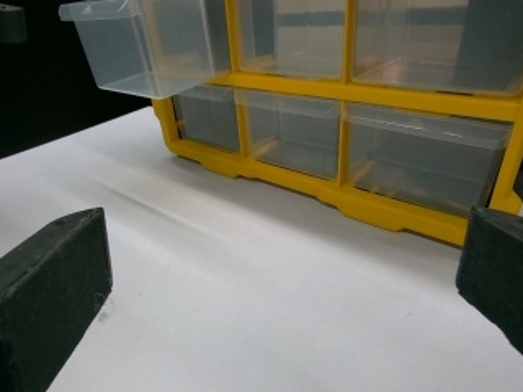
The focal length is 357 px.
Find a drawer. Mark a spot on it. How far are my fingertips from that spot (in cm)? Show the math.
Where the fingertips would meet: at (279, 216), depth ≈ 11.2 cm
Drawer: at (137, 43), depth ≈ 29.2 cm
Ahead = object depth − fingertip depth = 29.2 − 11.2 = 18.0 cm
Right of the fingertips ≈ -10.2 cm
Down from the fingertips ≈ -13.3 cm
Distance = √(ahead² + right² + down²) = √(18.0² + (-10.2)² + (-13.3)²) = 24.6 cm
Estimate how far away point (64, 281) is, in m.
0.074
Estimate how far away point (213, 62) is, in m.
0.346
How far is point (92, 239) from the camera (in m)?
0.085
